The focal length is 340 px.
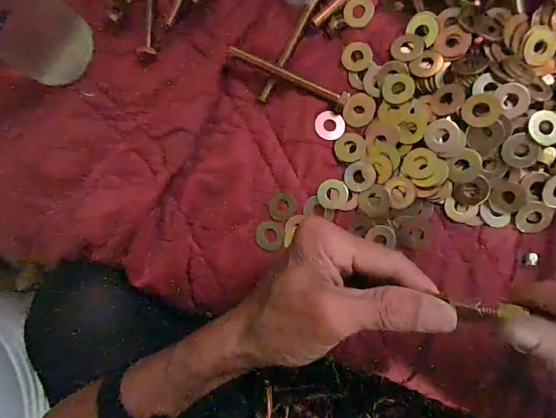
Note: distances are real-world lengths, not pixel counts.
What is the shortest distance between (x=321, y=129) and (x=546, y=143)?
161mm

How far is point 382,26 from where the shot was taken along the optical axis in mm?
276

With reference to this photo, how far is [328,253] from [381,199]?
0.10 metres

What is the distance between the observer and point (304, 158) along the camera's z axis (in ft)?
0.93

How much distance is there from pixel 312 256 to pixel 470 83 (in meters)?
0.18

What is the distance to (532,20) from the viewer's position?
0.803 feet

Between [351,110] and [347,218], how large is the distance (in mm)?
89

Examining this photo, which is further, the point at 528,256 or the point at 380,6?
the point at 380,6

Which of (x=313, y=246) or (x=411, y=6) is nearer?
(x=313, y=246)

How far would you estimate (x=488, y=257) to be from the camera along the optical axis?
26.0 centimetres

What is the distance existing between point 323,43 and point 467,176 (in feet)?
0.52

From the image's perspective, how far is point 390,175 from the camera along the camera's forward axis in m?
0.26

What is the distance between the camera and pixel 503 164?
24.7 cm

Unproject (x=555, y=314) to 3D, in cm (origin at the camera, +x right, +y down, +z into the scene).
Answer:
(12.8, 4.9, 15.5)

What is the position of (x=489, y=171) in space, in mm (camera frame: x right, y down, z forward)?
(158, -28, 250)

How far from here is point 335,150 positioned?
27.8cm

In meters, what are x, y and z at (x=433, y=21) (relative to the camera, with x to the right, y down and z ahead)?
(0.122, -0.147, 0.264)

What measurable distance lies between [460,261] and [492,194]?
57 millimetres

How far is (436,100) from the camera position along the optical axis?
26.0 cm

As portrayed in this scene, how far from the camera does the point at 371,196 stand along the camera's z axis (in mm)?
269

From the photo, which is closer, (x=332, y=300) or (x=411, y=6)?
(x=332, y=300)
